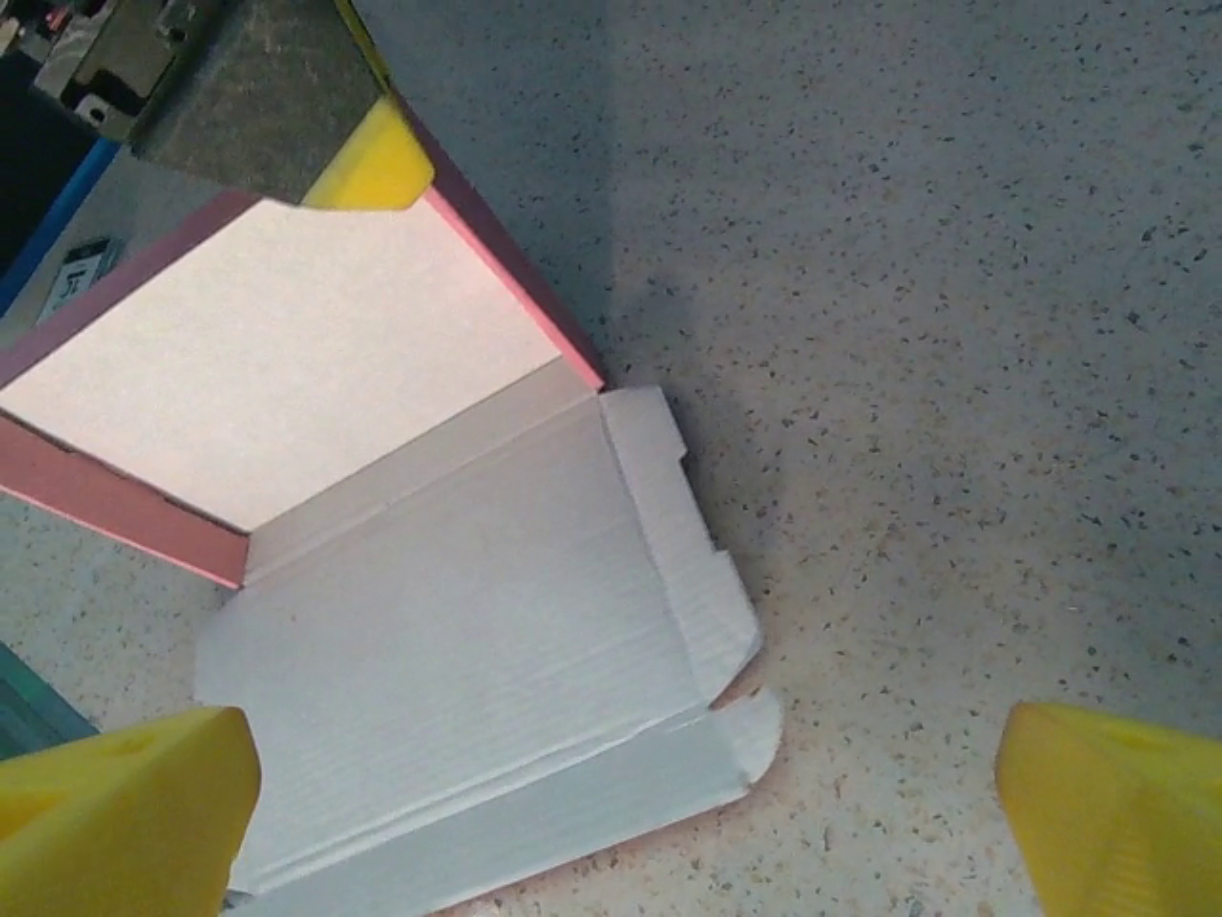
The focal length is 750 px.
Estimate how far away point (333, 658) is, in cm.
30.6
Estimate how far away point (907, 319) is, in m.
0.262
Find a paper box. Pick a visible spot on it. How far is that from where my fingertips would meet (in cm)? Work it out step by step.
Where the fingertips would meet: at (624, 744), depth: about 9.3 cm
Paper box: at (485, 631), depth: about 28.1 cm
Forward = object depth - fingertip depth = 28.1 - 9.3 = 18.8 cm
Right of the fingertips: about -4.9 cm
Down from the fingertips: about 2.7 cm
Straight-line distance = sqrt(forward^2 + right^2 + down^2) = sqrt(18.8^2 + (-4.9)^2 + 2.7^2) = 19.6 cm
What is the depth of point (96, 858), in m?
0.067
